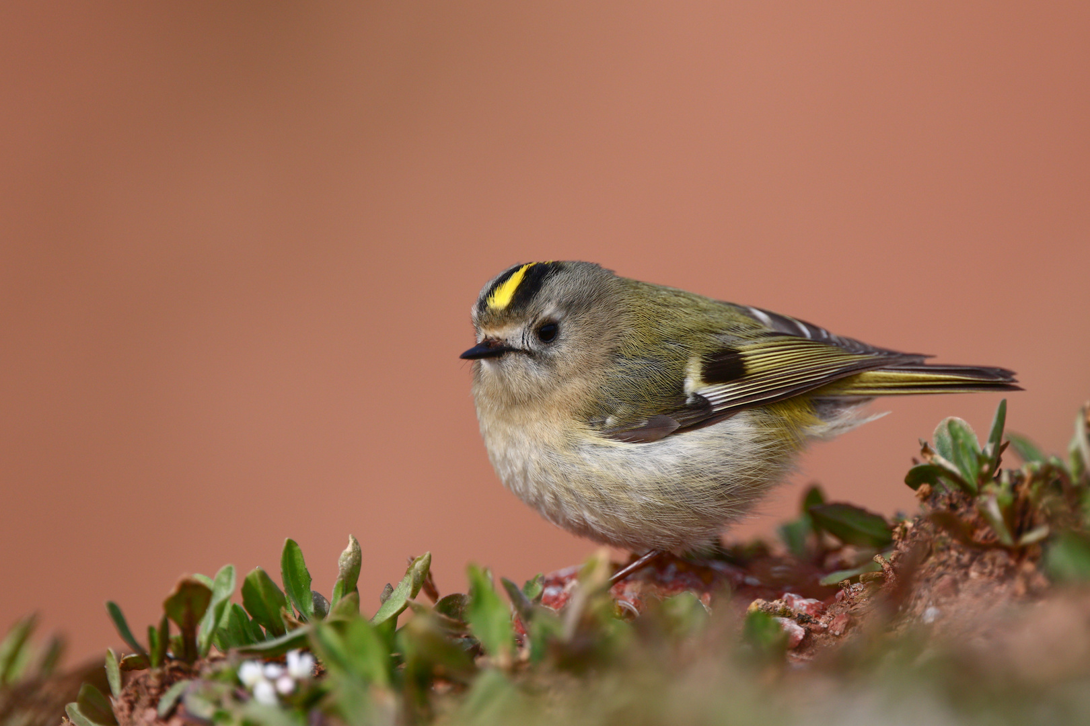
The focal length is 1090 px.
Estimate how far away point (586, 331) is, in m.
0.173
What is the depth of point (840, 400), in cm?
17.3
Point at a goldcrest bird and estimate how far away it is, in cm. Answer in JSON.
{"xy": [666, 397], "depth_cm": 16.6}
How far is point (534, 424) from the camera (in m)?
0.163
